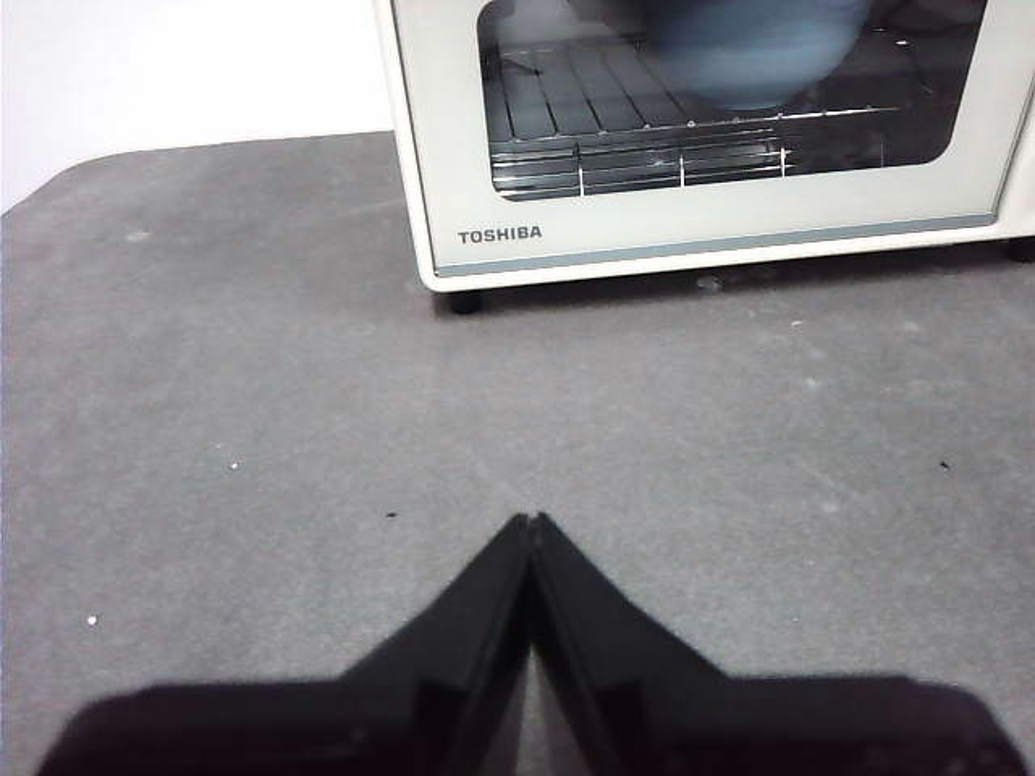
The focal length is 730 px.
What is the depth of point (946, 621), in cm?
23.4
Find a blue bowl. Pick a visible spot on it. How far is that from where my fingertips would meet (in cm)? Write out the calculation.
Where the fingertips would meet: pixel (535, 565), depth ≈ 12.3 cm
Blue bowl: pixel (751, 47), depth ≈ 32.7 cm
Forward = object depth − fingertip depth = 32.7 − 12.3 = 20.4 cm
Right of the fingertips ≈ 9.7 cm
Down from the fingertips ≈ -18.1 cm
Total distance = √(forward² + right² + down²) = √(20.4² + 9.7² + (-18.1)²) = 28.9 cm
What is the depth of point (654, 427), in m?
0.321
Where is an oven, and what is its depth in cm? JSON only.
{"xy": [712, 131], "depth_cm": 34.8}
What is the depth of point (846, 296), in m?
0.398
